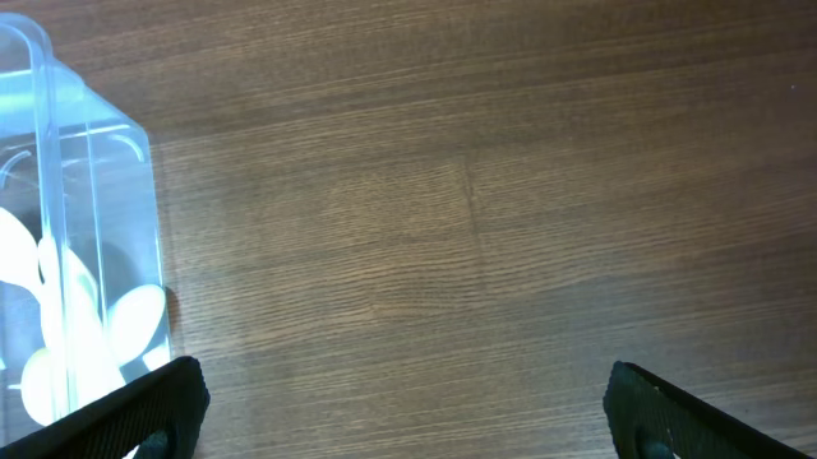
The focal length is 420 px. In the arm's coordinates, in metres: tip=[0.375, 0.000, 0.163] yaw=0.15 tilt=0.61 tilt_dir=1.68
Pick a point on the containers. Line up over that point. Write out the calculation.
Containers: pixel (88, 255)
Where the gripper would land: (397, 331)
Offset right in the image ≈ -0.205 m
Offset up in the image ≈ 0.048 m
Image right, in the arm's axes = (cos(yaw), sin(yaw)) = (cos(0.15), sin(0.15)) = (0.989, 0.149)
Image up, in the arm's axes = (-sin(yaw), cos(yaw)) = (-0.149, 0.989)
Move = offset right · image right + offset up · image up = -0.205 · (0.989, 0.149) + 0.048 · (-0.149, 0.989) = (-0.210, 0.017) m
Goal = tip + move = (0.375, 0.000) + (-0.210, 0.017) = (0.165, 0.017) m
Length of the move = √((-0.210)² + 0.017²) = 0.211 m
Already lined up (within 0.02 m)? 0.211 ≥ 0.02, so no
